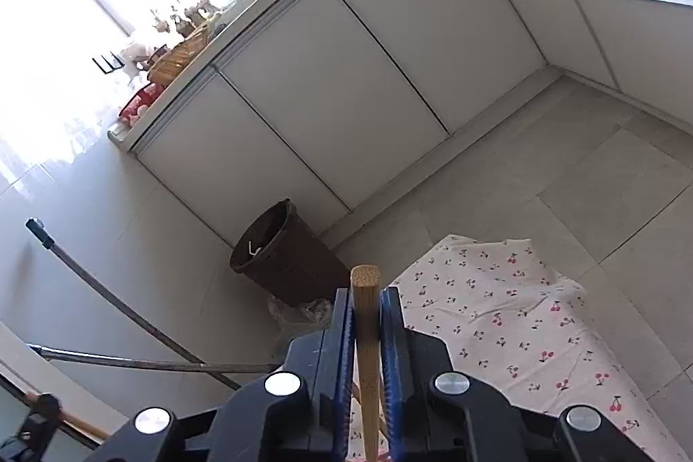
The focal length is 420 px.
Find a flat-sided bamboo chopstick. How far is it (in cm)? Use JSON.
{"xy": [369, 301], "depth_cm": 11.2}
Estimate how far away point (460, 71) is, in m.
1.213
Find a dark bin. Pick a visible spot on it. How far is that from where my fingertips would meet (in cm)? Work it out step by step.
Where the fingertips would meet: pixel (371, 315), depth: about 12.9 cm
Dark bin: pixel (290, 261), depth: about 111.6 cm
Ahead = object depth - fingertip depth = 111.6 - 12.9 = 98.7 cm
Right of the fingertips: about -21.1 cm
Down from the fingertips: about 13.0 cm
Total distance = sqrt(ahead^2 + right^2 + down^2) = sqrt(98.7^2 + (-21.1)^2 + 13.0^2) = 101.8 cm
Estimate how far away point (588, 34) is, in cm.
82.8
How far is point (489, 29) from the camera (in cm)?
115.6
